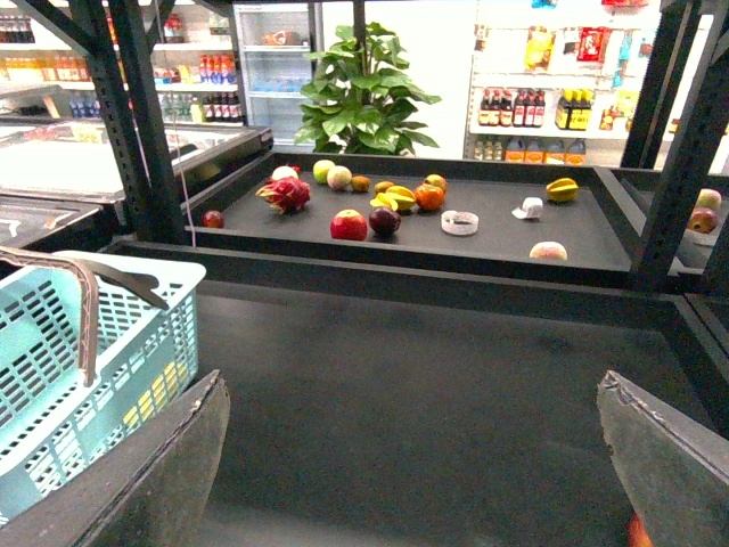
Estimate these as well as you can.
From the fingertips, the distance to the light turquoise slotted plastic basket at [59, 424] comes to 43.8 centimetres.
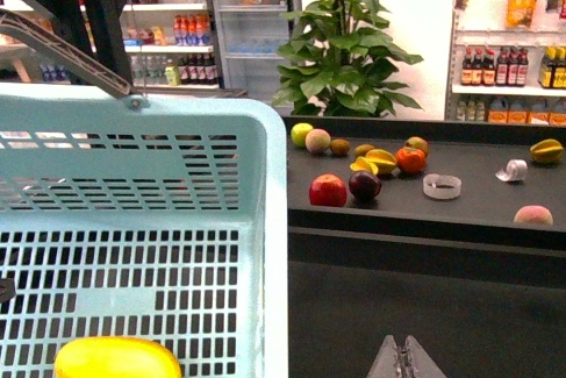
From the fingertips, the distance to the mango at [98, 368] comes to 41.4 centimetres.
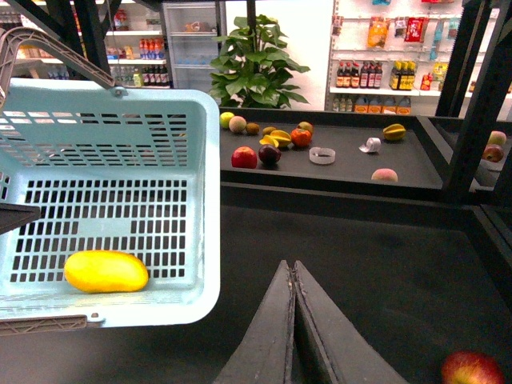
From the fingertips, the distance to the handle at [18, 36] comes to 32.0 centimetres.
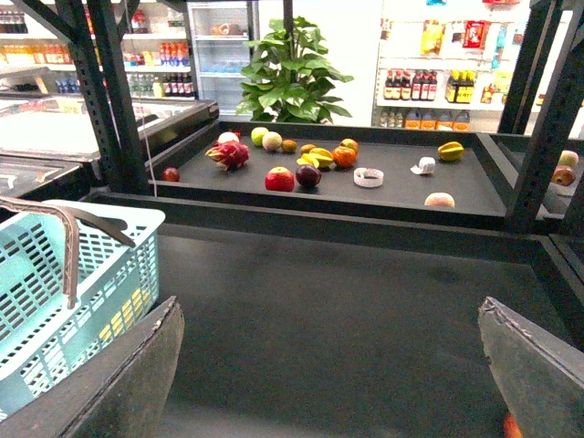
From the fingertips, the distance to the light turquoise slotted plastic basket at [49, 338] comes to 43.9 centimetres.
